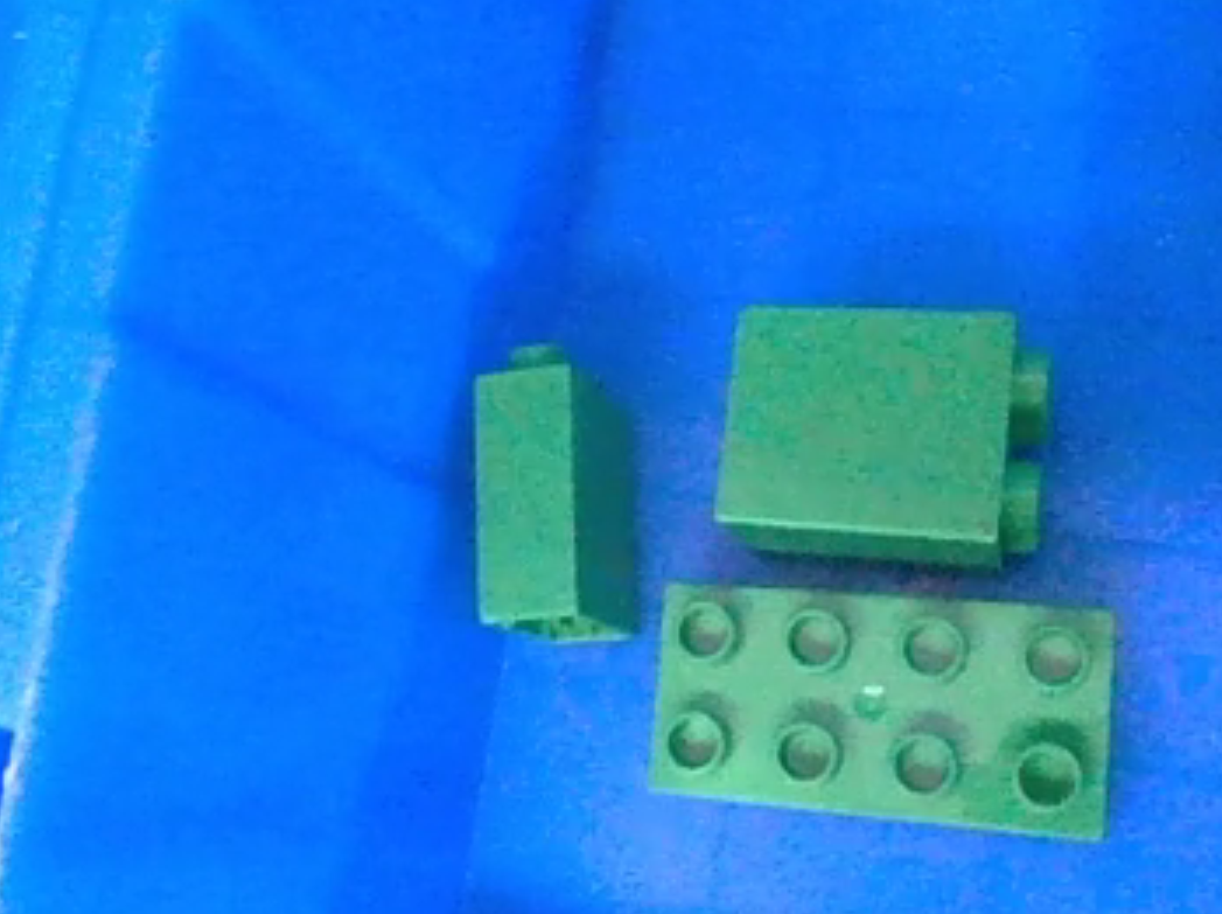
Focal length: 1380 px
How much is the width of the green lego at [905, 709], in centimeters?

3.0 centimetres

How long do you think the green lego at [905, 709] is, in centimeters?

6.2 centimetres

